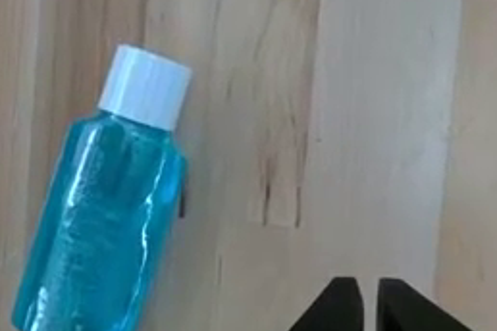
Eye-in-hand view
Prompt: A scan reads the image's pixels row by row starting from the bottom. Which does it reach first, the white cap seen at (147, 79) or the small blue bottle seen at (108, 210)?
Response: the small blue bottle

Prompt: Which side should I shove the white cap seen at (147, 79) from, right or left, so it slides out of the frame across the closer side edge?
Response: right

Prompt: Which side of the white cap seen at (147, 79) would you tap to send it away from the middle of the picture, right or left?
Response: right

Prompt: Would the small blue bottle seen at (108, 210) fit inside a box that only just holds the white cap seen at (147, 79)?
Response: no

